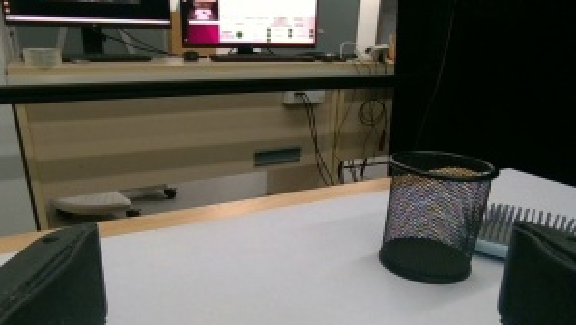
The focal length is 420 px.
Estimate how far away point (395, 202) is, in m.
0.371
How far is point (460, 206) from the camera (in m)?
0.339
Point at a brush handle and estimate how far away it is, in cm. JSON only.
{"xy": [491, 248], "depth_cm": 42.1}
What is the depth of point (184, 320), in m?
0.311
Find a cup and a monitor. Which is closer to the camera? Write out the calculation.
Cup: pixel (441, 180), depth ≈ 33.0 cm
Monitor: pixel (242, 14), depth ≈ 174.4 cm
Depths: 33.0 < 174.4
Closer: cup
